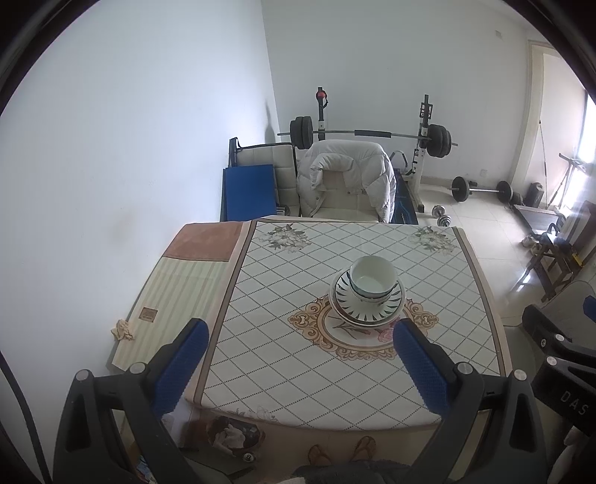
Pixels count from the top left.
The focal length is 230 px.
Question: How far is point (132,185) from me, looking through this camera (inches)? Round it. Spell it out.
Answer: Twenty-three inches.

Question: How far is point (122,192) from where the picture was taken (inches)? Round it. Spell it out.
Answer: Twenty-two inches.

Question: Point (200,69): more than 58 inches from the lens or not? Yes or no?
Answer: No.

